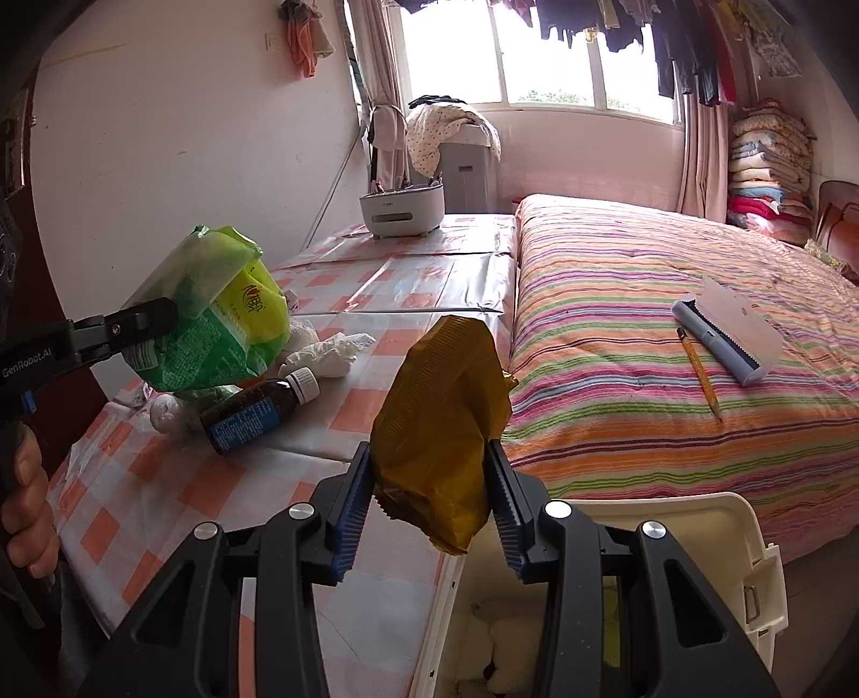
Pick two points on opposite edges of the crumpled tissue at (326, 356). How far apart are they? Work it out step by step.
True size ≈ 3.8 cm
Edges: (326, 339), (326, 378)
Size in the image = 378 − 339 = 39 px
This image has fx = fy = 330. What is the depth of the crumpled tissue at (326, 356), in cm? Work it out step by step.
Depth = focal length × true size / size in the image = 330 × 3.8 / 39 = 32.2 cm
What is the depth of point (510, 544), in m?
0.076
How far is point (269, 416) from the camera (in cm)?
25.6
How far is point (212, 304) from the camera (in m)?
0.161
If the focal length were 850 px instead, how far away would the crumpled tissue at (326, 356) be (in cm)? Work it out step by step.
Depth = focal length × true size / size in the image = 850 × 3.8 / 39 = 82.8 cm
